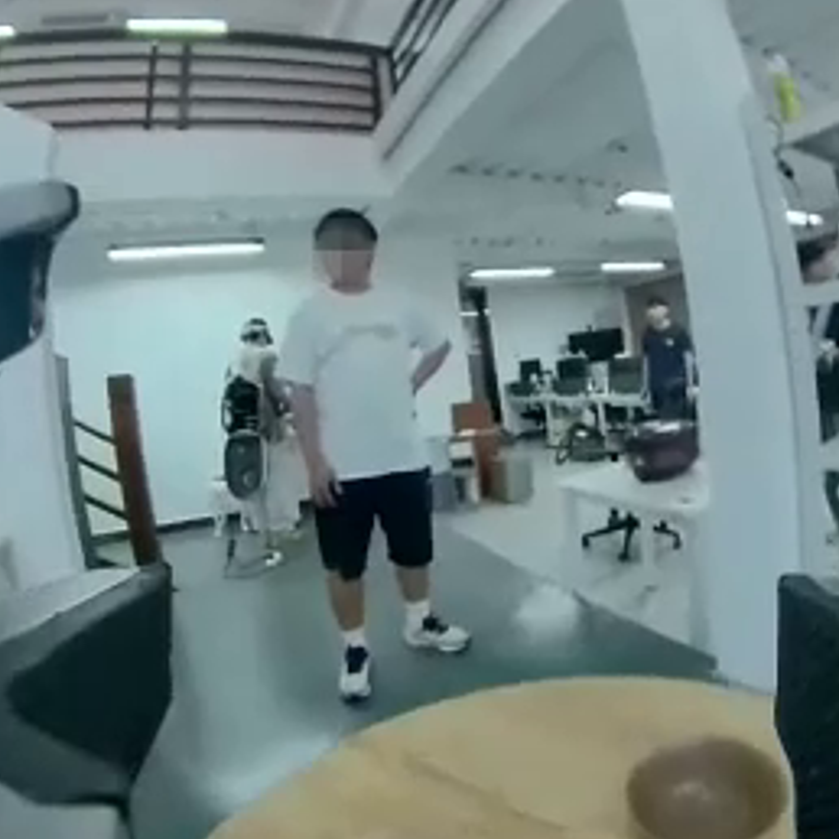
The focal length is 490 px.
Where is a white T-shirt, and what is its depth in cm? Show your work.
Location: (356, 349)
Edges: (364, 294), (364, 476)
Size in the image = 476 - 294 = 182 px
Actual size: about 63.9 cm
Distance from the camera = focal length * actual size / size in the image = 490 * 63.9 / 182 = 172.0 cm
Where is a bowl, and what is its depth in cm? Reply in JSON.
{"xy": [674, 782], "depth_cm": 29.0}
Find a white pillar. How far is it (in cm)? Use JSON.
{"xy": [710, 128], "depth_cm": 123.7}
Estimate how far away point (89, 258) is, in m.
3.676
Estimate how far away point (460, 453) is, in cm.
485.6
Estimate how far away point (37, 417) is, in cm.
123.1
